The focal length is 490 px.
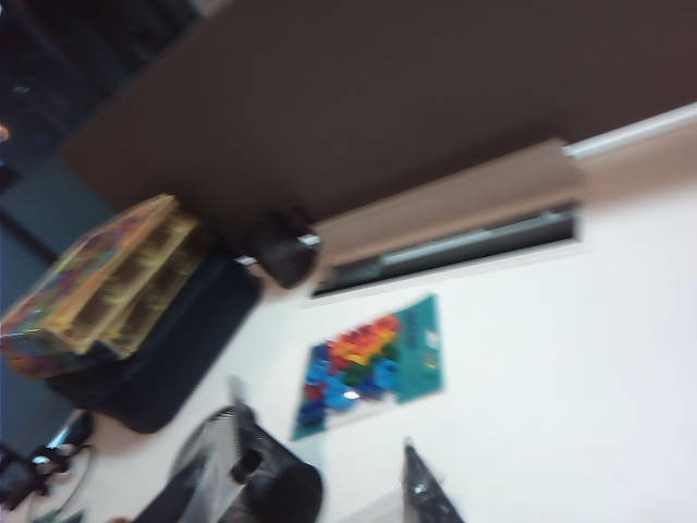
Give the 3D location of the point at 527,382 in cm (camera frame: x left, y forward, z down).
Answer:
(-13.6, 39.0, 9.7)

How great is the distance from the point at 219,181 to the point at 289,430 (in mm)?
413

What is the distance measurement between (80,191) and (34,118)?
1.708ft

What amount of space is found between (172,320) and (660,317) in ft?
1.91

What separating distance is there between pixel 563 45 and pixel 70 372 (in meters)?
0.80

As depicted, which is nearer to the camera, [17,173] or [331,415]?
[331,415]

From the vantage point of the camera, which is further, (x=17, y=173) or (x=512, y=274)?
(x=17, y=173)

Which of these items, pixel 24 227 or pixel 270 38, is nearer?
pixel 270 38

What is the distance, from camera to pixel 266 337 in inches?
27.29

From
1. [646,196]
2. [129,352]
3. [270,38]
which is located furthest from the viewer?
[129,352]

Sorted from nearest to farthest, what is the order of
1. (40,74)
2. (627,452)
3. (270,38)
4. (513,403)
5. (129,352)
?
(627,452) < (513,403) < (270,38) < (129,352) < (40,74)

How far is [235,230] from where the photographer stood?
843mm

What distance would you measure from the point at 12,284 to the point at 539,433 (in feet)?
10.80

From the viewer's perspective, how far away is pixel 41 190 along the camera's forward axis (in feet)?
10.37

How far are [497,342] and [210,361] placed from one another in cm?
44.0

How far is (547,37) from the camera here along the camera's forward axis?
47.4cm

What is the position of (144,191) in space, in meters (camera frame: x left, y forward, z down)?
(0.357, 0.842, -0.116)

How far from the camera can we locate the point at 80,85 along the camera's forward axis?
131.82 inches

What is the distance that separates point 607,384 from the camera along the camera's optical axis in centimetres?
35.2

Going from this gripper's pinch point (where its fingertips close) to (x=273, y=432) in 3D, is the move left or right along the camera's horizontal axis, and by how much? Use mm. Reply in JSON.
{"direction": "left", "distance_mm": 78}

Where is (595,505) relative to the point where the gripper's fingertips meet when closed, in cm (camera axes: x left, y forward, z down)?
(-15.5, 20.6, 11.1)

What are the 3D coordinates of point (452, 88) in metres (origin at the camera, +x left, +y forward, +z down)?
(-0.106, 0.539, -0.186)

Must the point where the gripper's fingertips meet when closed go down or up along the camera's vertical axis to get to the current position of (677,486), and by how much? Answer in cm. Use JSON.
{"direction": "down", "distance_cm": 9.2}

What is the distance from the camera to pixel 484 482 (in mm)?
353

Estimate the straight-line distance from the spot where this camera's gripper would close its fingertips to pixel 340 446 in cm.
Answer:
38.9

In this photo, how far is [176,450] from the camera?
61.7 centimetres

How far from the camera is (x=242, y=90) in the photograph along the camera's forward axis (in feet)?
2.06
